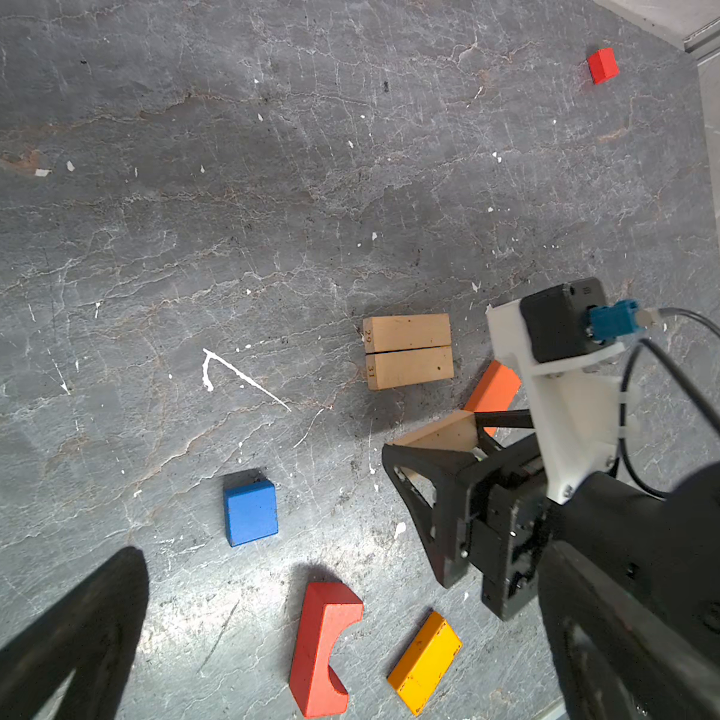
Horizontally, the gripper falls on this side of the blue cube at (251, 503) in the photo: right
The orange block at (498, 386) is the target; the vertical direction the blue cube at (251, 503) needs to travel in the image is up.
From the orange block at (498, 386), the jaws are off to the left as seen in the photo.
